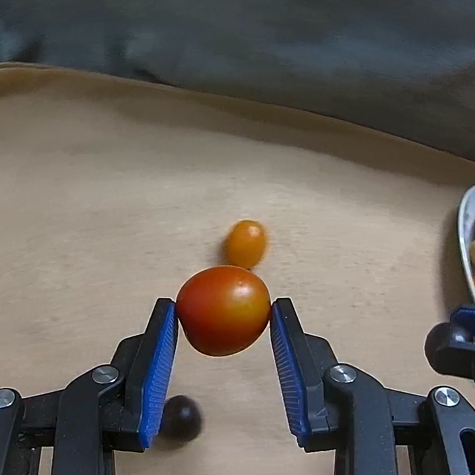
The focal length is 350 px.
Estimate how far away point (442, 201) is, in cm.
26.6
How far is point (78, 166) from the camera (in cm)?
21.4
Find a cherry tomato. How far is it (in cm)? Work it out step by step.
Location: (223, 303)
Endpoints: (182, 326), (268, 292)
Size in the image = √((268 − 182)² + (326 − 292)²) = 92 px
Actual size ≈ 3.0 cm
Distance from the camera = focal length × actual size / size in the image = 350 × 3.0 / 92 = 11.4 cm
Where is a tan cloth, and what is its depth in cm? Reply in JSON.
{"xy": [58, 201], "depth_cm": 20.0}
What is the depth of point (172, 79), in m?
0.243
